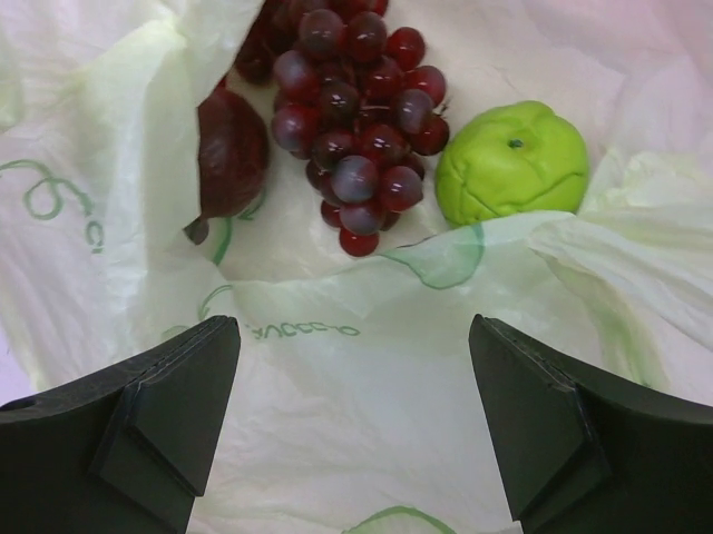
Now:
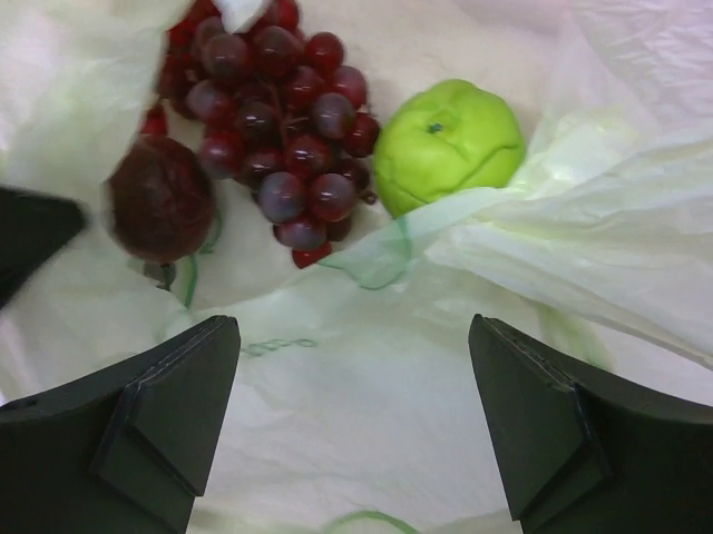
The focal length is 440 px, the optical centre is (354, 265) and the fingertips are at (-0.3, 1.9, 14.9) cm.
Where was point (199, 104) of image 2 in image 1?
[286, 72]
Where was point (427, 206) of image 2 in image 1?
[505, 217]
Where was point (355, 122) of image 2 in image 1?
[431, 122]
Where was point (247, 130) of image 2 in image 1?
[330, 108]
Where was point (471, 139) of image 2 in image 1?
[548, 161]
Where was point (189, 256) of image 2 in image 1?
[226, 219]
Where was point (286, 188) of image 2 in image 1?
[363, 172]
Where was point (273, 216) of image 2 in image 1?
[343, 196]
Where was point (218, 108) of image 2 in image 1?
[302, 81]
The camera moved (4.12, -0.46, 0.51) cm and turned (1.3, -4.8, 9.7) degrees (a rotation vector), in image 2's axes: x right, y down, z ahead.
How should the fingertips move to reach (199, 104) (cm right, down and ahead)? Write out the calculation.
In image 1: (286, 72)
Lens distortion: small
Corrected for the turn = (286, 72) rotated by (-1.3, 4.8, -9.7) degrees = (294, 97)
Parallax in x = 294 − 199 = 95 px
Pixels from centre = 294 − 354 = -60 px
Depth = (focal length × move right − pixels from centre × move ahead) ÷ parallax = (440 × 4.12 − (-60) × 0.51) ÷ 95 = (1812.8 − (-30.6)) ÷ 95 = 1843.4 ÷ 95 = 19.4 cm
Right of the camera = (x − centre x) × depth ÷ focal length = (199 − 354) × 19.4 ÷ 440 = -6.8 cm
Down from the camera = (y − centre y) × depth ÷ focal length = (104 − 265) × 19.4 ÷ 440 = -7.1 cm
Offset = (right, down, depth) − fingertips = (-6.8, -7.1, 19.4) − (-0.3, 1.9, 14.9) = (-6.5, -9.0, 4.5) cm
Would the fingertips close on that exact spot? no
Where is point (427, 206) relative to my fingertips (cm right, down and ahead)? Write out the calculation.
In image 1: (505, 217)
Lens distortion: small
Corrected for the turn = (505, 217) rotated by (-1.3, 4.8, -9.7) degrees = (537, 197)
Parallax in x = 537 − 427 = 110 px
Pixels from centre = 537 − 354 = 183 px
Depth = (focal length × move right − pixels from centre × move ahead) ÷ parallax = (440 × 4.12 − 183 × 0.51) ÷ 110 = (1812.8 − 93.33) ÷ 110 = 1719.47 ÷ 110 = 15.6 cm
Right of the camera = (x − centre x) × depth ÷ focal length = (427 − 354) × 15.6 ÷ 440 = 2.6 cm
Down from the camera = (y − centre y) × depth ÷ focal length = (206 − 265) × 15.6 ÷ 440 = -2.1 cm
Offset = (right, down, depth) − fingertips = (2.6, -2.1, 15.6) − (-0.3, 1.9, 14.9) = (2.9, -4.0, 0.7) cm
Would the fingertips close on that exact spot? no
